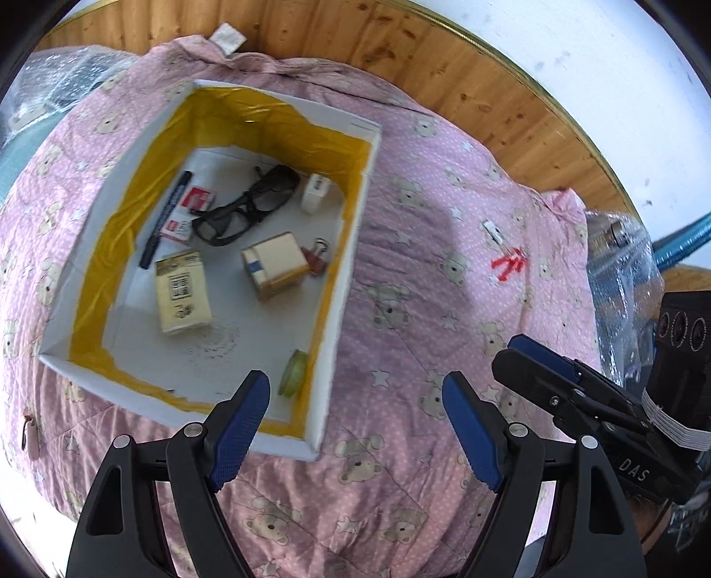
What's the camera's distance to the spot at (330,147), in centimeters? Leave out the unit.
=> 28.2
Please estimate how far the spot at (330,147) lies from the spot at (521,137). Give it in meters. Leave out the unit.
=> 0.426
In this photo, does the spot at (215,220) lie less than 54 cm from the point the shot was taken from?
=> yes
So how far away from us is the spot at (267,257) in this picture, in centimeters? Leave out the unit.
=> 24.3
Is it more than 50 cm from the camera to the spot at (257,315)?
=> no
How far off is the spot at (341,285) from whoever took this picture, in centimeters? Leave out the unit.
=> 19.0
